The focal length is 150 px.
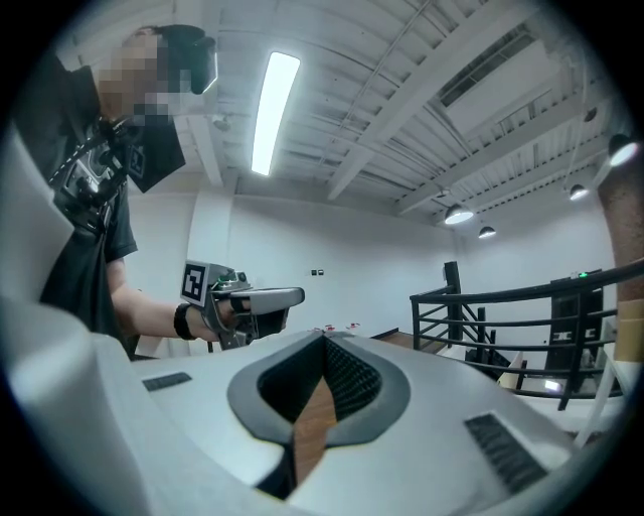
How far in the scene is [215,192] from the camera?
1914 millimetres

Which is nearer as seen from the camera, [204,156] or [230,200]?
[204,156]

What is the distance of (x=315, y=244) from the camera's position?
2542 millimetres

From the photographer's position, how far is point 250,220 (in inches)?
86.33

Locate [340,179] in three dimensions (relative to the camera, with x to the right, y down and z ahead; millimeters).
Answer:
(286, -1162, 2230)

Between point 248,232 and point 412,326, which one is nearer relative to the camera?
point 248,232

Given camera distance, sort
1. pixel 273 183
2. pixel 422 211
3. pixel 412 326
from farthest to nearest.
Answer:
pixel 422 211, pixel 412 326, pixel 273 183

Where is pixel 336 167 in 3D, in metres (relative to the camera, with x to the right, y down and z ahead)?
(0.235, -1.422, 2.300)

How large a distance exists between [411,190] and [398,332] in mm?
3116

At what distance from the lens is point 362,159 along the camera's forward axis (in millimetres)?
1776

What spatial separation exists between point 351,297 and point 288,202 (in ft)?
6.578

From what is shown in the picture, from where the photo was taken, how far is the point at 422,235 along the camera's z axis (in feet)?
12.171

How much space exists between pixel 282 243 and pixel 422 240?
3.599 metres

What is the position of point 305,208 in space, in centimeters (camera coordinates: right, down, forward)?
(-29.8, -80.3, 258.3)

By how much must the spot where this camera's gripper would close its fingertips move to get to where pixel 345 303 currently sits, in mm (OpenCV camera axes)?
(412, 817, 2440)

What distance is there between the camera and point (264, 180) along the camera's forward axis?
2.378 meters

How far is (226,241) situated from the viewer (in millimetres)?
1882

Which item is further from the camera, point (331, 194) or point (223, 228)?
point (331, 194)

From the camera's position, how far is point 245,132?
1502 millimetres

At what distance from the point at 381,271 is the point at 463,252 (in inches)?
186.28

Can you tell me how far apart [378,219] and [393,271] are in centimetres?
118.9

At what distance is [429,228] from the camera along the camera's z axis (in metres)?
3.937

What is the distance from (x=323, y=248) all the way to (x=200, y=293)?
2.416 m

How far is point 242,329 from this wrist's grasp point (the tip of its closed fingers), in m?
0.160

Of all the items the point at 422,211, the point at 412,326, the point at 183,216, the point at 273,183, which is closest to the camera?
the point at 183,216

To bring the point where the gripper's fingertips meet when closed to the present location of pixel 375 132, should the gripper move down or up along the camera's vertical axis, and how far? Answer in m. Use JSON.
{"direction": "up", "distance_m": 1.459}

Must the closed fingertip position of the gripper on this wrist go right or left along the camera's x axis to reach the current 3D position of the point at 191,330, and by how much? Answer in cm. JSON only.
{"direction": "left", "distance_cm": 20.3}
